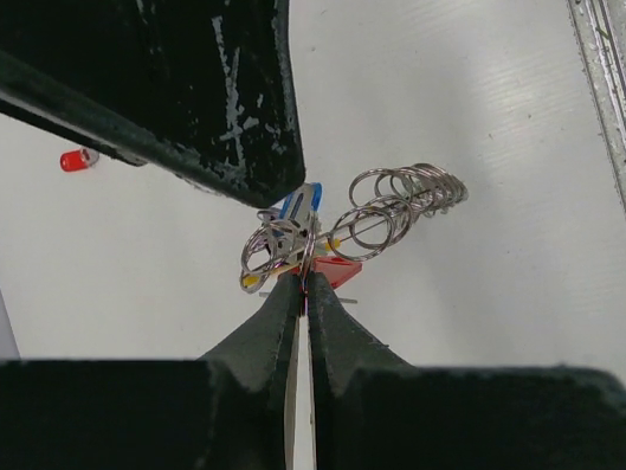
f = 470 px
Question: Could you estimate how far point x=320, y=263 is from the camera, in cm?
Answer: I'd estimate 16.7 centimeters.

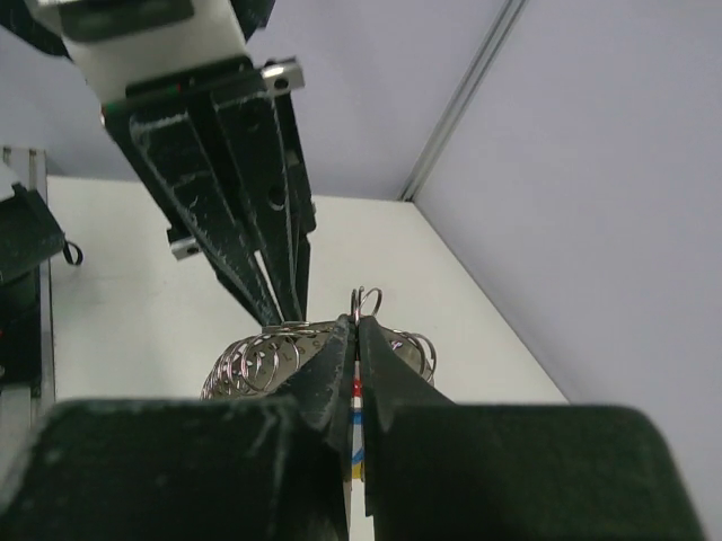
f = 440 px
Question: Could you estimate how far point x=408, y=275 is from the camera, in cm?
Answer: I'd estimate 80.7 centimeters.

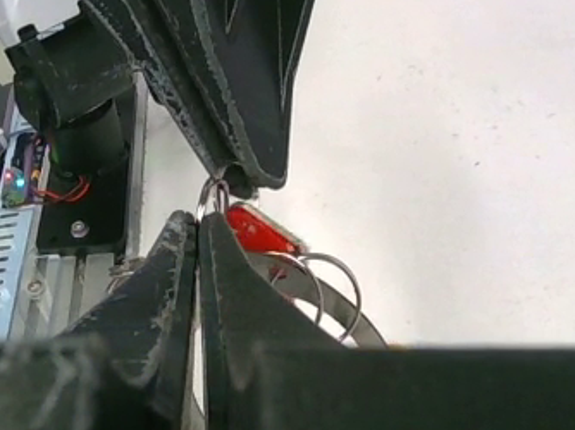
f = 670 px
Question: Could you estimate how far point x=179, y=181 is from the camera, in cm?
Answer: I'd estimate 54.7 centimeters.

